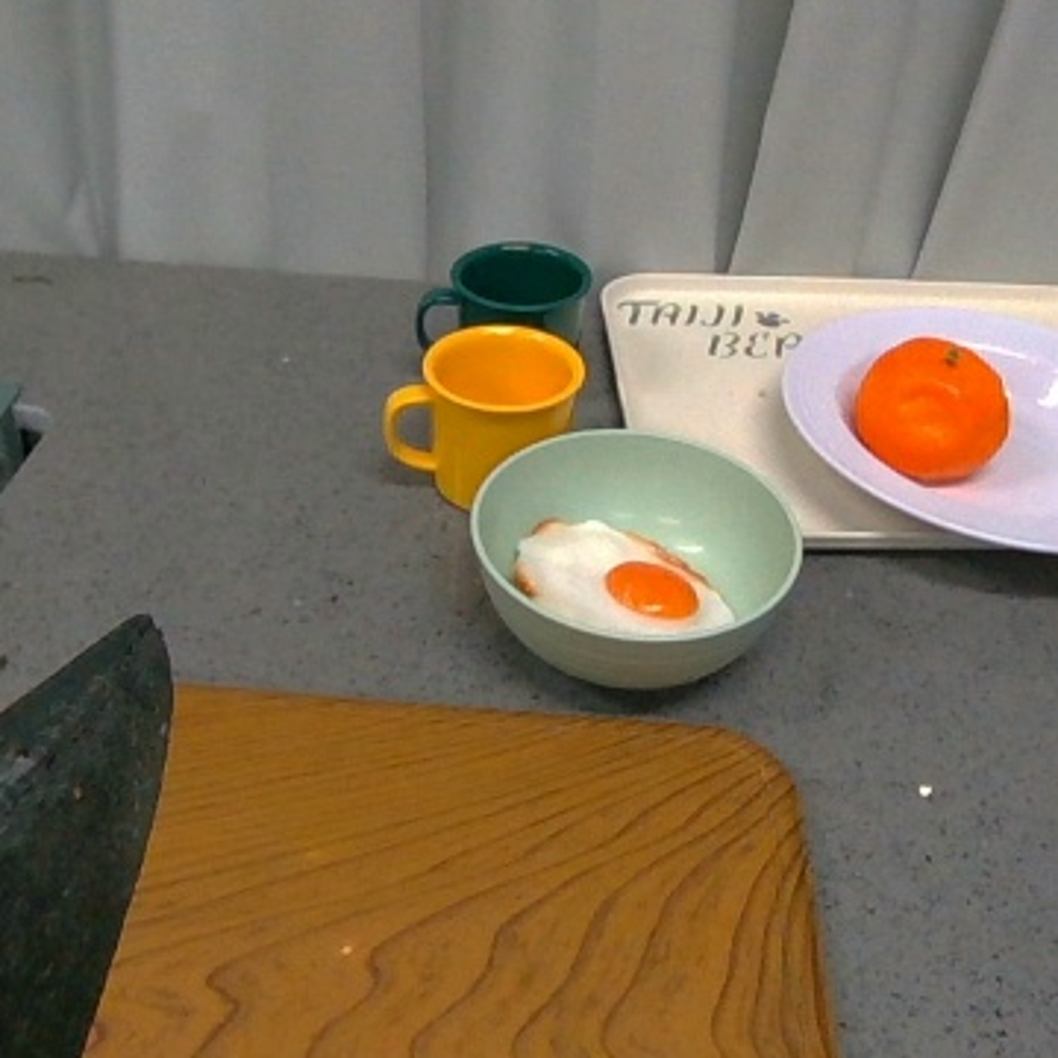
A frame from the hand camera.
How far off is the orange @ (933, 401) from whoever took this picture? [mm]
Close to 582 mm.
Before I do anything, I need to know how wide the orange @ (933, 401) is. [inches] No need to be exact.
3 in wide.
